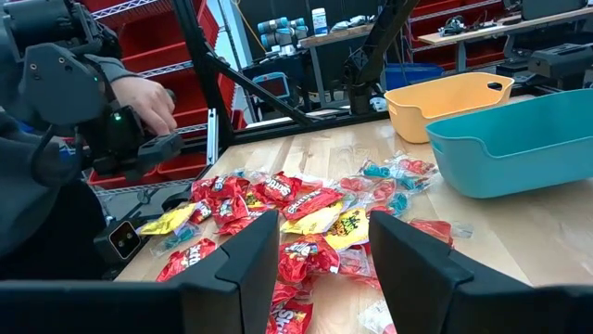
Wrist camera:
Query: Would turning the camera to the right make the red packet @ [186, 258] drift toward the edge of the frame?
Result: yes
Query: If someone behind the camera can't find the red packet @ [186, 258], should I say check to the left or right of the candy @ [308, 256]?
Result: left
